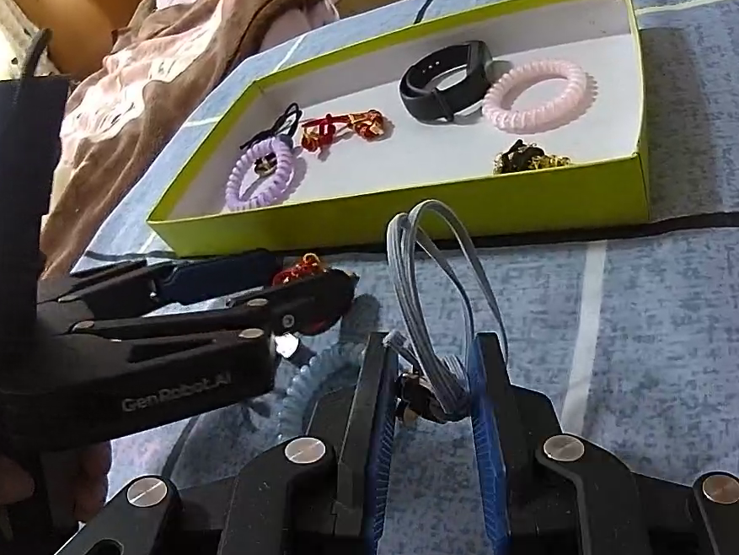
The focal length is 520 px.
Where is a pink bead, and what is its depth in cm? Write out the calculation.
Pixel: (555, 111)
Edges: (482, 107), (587, 87)
Span in the image = √((587 - 482)² + (107 - 87)²) = 107 px
Physical span ≈ 5.2 cm
Depth = focal length · physical span / span in the image = 520 · 5.2 / 107 = 25.3 cm
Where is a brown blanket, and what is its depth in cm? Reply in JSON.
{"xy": [157, 85], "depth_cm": 86.0}
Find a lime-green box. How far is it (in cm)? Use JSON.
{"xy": [340, 203], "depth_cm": 21.1}
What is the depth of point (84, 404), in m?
0.107
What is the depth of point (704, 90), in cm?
20.7
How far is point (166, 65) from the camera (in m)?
1.082
